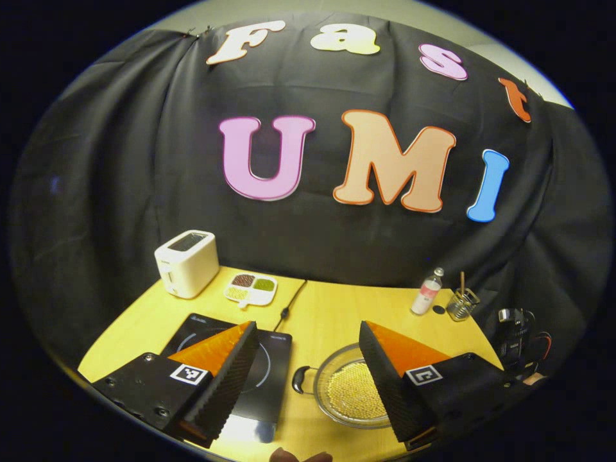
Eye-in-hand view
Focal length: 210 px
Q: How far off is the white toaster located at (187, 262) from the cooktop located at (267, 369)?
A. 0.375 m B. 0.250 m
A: A. 0.375 m
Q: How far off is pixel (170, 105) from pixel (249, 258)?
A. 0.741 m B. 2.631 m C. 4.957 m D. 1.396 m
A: A. 0.741 m
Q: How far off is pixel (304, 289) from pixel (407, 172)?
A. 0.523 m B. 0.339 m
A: A. 0.523 m
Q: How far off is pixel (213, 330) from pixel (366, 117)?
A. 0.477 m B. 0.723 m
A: B. 0.723 m
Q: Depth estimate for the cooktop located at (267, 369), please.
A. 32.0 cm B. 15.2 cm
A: A. 32.0 cm
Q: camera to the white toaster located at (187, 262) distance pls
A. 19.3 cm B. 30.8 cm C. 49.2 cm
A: C. 49.2 cm
